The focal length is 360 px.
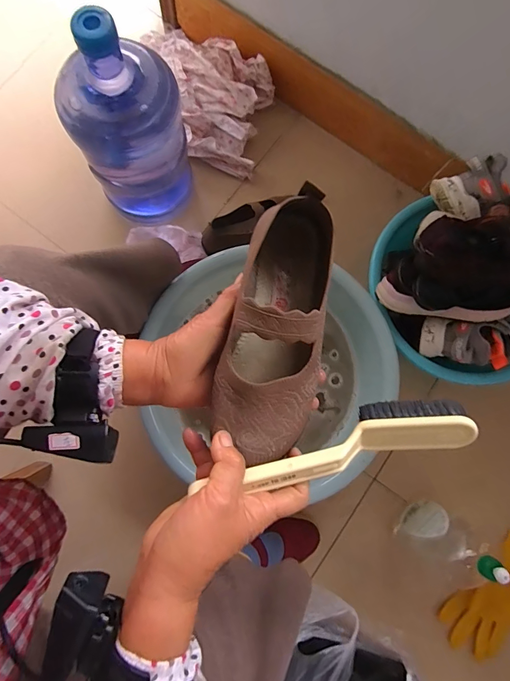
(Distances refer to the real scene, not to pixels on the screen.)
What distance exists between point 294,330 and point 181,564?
18.2 centimetres

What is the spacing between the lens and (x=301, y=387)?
1.027ft

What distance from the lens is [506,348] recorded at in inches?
25.78

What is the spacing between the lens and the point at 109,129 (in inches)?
21.10

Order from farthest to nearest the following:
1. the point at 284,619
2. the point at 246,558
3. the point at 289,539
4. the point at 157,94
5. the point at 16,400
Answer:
the point at 289,539 → the point at 246,558 → the point at 157,94 → the point at 284,619 → the point at 16,400

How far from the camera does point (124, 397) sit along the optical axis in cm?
31.2

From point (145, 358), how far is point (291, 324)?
0.124 m

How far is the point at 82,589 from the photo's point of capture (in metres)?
0.252

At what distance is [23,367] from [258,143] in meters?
0.800

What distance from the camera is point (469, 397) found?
103.1 cm

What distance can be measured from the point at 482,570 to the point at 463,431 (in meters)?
0.380

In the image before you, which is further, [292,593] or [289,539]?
[289,539]

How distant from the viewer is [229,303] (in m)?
0.323

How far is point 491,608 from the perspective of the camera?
748mm

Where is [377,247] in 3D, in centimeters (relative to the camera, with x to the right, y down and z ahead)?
(23.4, -17.8, 70.5)

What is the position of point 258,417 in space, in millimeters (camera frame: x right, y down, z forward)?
(2, 65, 308)

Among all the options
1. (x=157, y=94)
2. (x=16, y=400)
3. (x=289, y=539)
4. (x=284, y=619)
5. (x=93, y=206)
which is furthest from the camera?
(x=93, y=206)

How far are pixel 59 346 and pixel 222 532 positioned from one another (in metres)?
0.181

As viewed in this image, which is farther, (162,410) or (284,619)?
(162,410)

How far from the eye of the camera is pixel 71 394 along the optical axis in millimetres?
286

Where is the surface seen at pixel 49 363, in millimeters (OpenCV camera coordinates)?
(-155, 17, 269)

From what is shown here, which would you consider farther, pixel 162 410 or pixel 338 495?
pixel 338 495

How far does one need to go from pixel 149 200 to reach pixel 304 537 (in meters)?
0.755
